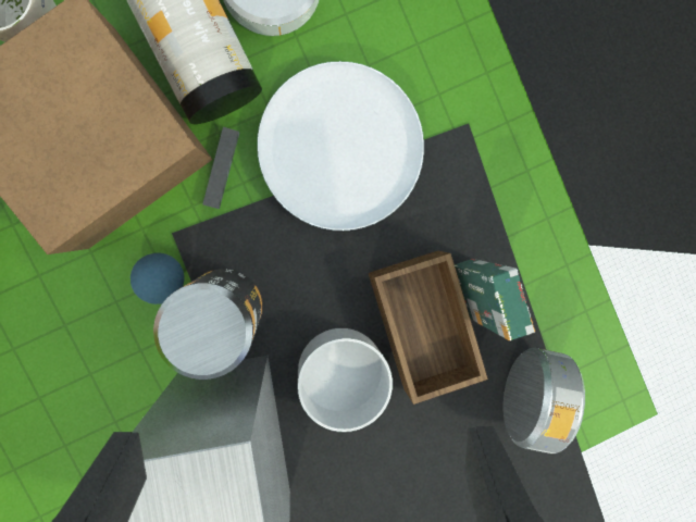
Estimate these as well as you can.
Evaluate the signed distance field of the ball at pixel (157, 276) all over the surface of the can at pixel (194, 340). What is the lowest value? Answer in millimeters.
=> approximately 4 mm
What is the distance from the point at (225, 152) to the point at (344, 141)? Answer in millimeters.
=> approximately 102 mm
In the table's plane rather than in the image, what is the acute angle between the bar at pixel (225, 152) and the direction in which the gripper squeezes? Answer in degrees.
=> approximately 74 deg
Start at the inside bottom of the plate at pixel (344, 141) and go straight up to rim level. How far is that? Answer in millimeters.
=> approximately 13 mm
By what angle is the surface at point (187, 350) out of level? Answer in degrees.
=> approximately 0 deg
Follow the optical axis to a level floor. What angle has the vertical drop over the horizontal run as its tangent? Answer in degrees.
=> approximately 83 deg
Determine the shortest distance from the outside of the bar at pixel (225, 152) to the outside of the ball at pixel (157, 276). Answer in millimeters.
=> approximately 51 mm
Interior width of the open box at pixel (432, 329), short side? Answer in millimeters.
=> approximately 57 mm
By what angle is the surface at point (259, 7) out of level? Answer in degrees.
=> approximately 0 deg
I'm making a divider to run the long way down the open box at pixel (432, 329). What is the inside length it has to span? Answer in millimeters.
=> approximately 103 mm
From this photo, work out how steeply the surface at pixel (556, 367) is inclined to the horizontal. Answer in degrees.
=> approximately 54 deg
